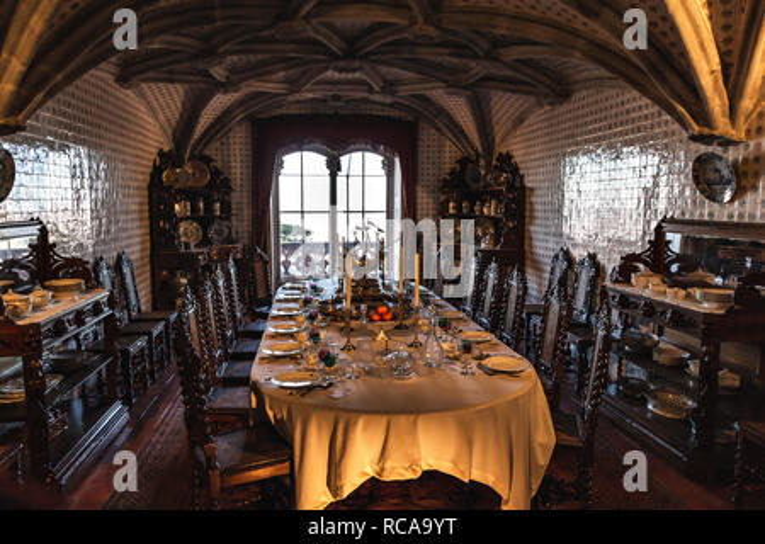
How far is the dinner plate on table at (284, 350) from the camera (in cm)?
418.8
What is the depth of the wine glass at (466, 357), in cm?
388.3
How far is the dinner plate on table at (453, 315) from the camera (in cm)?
548.0
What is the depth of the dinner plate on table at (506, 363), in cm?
372.6
